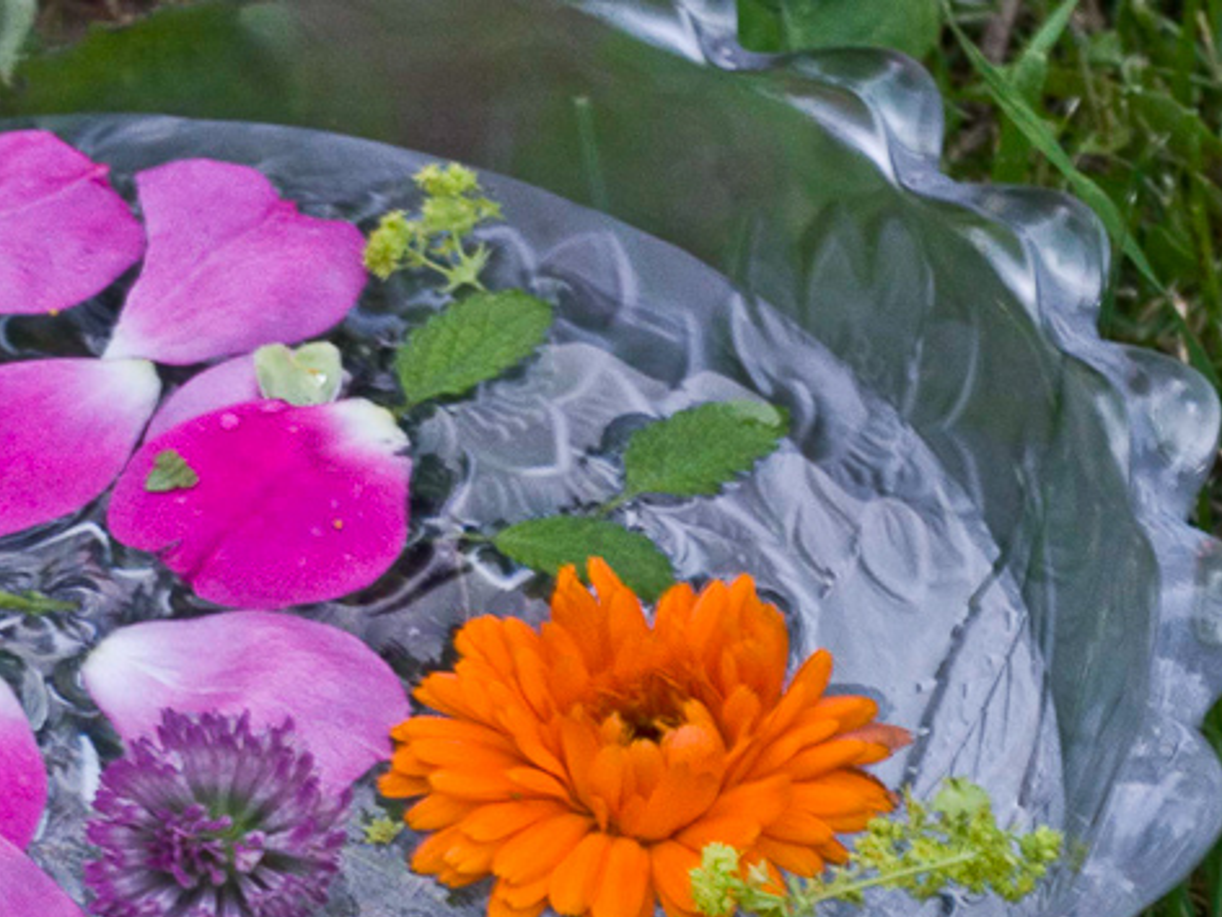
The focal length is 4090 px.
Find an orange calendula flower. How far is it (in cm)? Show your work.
Pixel: (633, 755)
Endpoints: (379, 781), (897, 734)
Apparent size = √((897 − 379)² + (781 − 734)²) = 520 px
True size ≈ 5.8 cm
Distance = focal length × true size ÷ apparent size = 4090 × 5.8 ÷ 520 = 45.6 cm
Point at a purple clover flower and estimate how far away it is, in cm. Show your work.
Pixel: (213, 837)
Endpoints: (94, 907), (317, 775)
Apparent size = √((317 − 94)² + (907 − 775)²) = 259 px
True size ≈ 2.9 cm
Distance = focal length × true size ÷ apparent size = 4090 × 2.9 ÷ 259 = 45.8 cm
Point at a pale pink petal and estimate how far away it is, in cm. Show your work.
Pixel: (255, 682)
Endpoints: (89, 656), (407, 708)
Apparent size = √((407 − 89)² + (708 − 656)²) = 322 px
True size ≈ 3.8 cm
Distance = focal length × true size ÷ apparent size = 4090 × 3.8 ÷ 322 = 48.3 cm
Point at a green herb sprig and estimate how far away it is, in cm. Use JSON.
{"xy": [785, 913], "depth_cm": 45.1}
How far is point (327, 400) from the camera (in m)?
0.508
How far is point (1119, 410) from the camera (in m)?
0.445
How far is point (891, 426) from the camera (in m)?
0.506
